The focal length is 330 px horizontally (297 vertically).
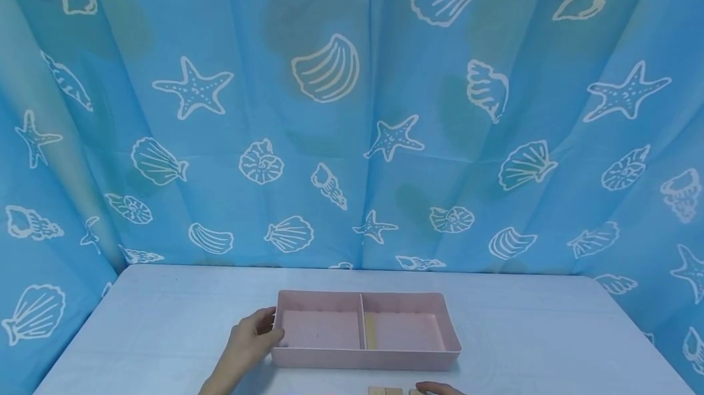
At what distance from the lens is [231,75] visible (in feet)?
1.48

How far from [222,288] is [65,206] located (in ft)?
1.04

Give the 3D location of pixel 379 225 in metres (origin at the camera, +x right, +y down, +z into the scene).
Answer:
(0.051, 0.061, 0.646)

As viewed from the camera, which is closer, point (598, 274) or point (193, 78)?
point (193, 78)

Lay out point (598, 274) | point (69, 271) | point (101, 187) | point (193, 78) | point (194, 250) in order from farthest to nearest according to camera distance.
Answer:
1. point (598, 274)
2. point (194, 250)
3. point (101, 187)
4. point (69, 271)
5. point (193, 78)

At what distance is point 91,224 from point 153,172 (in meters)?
0.22

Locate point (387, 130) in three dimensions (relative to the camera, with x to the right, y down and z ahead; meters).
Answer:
(0.053, -0.113, 0.518)

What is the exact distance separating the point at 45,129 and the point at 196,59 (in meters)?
0.31

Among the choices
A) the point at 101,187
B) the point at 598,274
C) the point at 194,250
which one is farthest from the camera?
the point at 598,274

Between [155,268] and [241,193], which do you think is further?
[155,268]

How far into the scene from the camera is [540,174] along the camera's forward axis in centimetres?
58.7

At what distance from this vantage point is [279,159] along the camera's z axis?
547 millimetres

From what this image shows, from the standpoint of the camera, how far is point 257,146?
0.53 metres

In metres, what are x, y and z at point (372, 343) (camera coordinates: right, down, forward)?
(0.034, 0.268, 0.545)

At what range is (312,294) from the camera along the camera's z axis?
0.60 m

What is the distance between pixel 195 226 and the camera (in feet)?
2.01

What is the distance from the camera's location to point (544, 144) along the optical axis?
54.8cm

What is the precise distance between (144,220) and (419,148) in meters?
0.52

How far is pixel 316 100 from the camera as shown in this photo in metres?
0.47

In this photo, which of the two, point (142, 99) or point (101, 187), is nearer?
point (142, 99)

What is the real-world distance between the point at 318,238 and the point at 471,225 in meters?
0.29

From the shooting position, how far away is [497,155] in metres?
0.54

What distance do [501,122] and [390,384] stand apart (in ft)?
1.51
